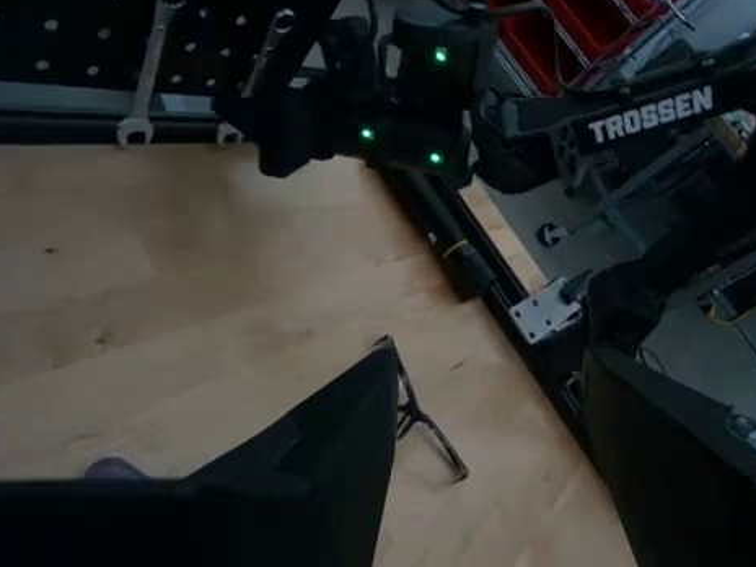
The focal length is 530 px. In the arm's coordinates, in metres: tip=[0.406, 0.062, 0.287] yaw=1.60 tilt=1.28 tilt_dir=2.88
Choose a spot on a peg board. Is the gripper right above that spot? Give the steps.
Peg board: at (51, 31)
Spot straight below the gripper: below the picture
Offset right in the picture ≈ -0.175 m
Offset up in the picture ≈ 0.290 m
Picture right, in the arm's axes = (cos(yaw), sin(yaw)) = (cos(1.60), sin(1.60)) = (-0.029, 1.000)
Picture up, in the arm's axes = (-sin(yaw), cos(yaw)) = (-1.000, -0.029)
Move = offset right · picture right + offset up · picture up = -0.175 · (-0.029, 1.000) + 0.290 · (-1.000, -0.029) = (-0.285, -0.183) m
Goal = tip + move = (0.406, 0.062) + (-0.285, -0.183) = (0.121, -0.121) m
Distance to move = √((-0.285)² + (-0.183)²) = 0.339 m
Lined up (within 0.02 m)? 0.339 ≥ 0.02, so no
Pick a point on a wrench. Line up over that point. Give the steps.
Wrench: at (163, 7)
Spot straight below the gripper: below the picture
Offset right in the picture ≈ -0.133 m
Offset up in the picture ≈ 0.329 m
Picture right, in the arm's axes = (cos(yaw), sin(yaw)) = (cos(1.60), sin(1.60)) = (-0.029, 1.000)
Picture up, in the arm's axes = (-sin(yaw), cos(yaw)) = (-1.000, -0.029)
Move = offset right · picture right + offset up · picture up = -0.133 · (-0.029, 1.000) + 0.329 · (-1.000, -0.029) = (-0.325, -0.143) m
Goal = tip + move = (0.406, 0.062) + (-0.325, -0.143) = (0.081, -0.081) m
Distance to move = √((-0.325)² + (-0.143)²) = 0.355 m
Lined up to begin with (within 0.02 m)? 0.355 ≥ 0.02, so no
